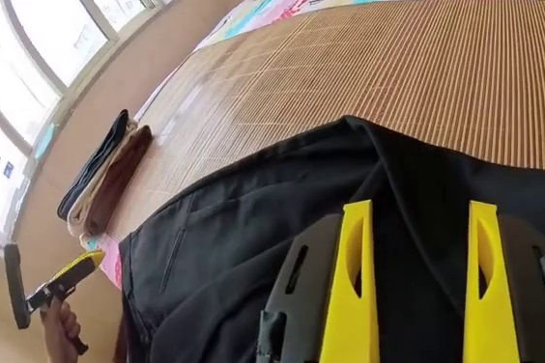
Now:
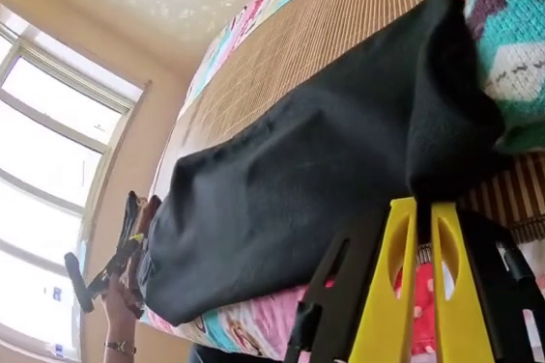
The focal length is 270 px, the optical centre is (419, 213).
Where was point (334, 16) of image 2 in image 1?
[432, 75]
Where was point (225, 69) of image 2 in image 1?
[275, 33]
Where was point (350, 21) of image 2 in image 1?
[450, 98]
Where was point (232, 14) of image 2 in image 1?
out of view
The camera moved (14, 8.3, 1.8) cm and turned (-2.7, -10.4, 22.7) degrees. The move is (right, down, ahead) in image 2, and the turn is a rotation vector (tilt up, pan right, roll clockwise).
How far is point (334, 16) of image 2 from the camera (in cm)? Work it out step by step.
Same point in image 1: (432, 75)
Lens distortion: too large to triangulate
Depth ~ 36.7 cm
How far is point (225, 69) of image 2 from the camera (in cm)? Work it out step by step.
Same point in image 1: (275, 33)
Lens distortion: too large to triangulate
Depth ~ 66.0 cm
